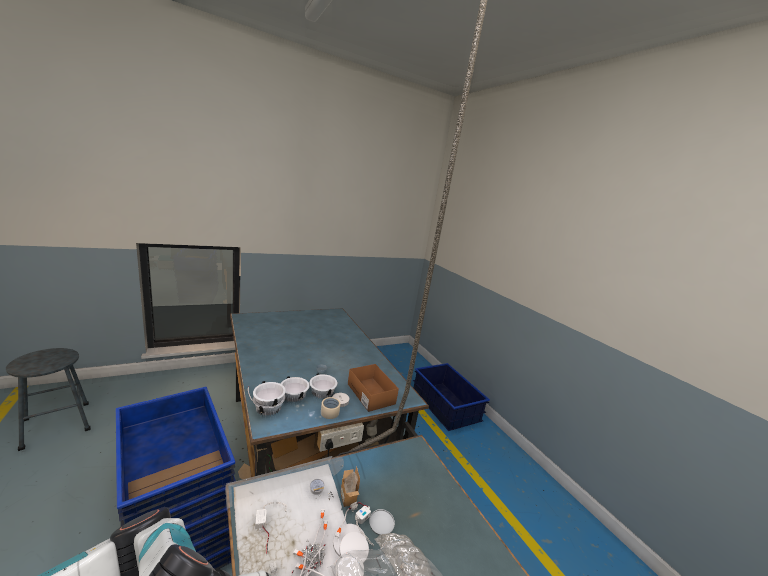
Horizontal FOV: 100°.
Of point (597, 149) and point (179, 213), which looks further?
point (179, 213)

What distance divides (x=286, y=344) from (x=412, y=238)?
2.000m

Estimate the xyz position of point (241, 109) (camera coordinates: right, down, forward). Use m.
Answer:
(-1.109, -1.390, 2.510)

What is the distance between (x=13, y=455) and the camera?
1.936 m

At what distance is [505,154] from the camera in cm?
272.9

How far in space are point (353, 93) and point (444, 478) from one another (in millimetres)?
2961

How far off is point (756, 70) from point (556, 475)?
256.0 centimetres

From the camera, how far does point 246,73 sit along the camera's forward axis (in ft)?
8.034

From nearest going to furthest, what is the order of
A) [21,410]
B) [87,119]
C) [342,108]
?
[21,410] < [87,119] < [342,108]

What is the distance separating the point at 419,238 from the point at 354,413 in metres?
2.441

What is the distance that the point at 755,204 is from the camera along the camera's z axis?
1.483 meters

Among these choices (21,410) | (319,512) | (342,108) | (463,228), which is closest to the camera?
(319,512)

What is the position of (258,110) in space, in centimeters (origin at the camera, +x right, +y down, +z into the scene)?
(-99.7, -141.1, 256.3)

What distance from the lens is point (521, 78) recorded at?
2545mm

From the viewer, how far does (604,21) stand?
1.642 m

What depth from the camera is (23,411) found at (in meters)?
1.949

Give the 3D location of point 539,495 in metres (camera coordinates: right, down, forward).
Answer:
(1.067, 1.423, 2.212)

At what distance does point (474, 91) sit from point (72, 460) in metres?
4.128

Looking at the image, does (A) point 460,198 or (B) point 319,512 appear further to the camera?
(A) point 460,198

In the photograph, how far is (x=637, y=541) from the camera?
190.8 centimetres

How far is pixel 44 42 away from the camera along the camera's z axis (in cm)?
195.5

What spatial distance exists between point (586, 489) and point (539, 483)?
0.289 meters

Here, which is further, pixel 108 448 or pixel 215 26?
pixel 215 26
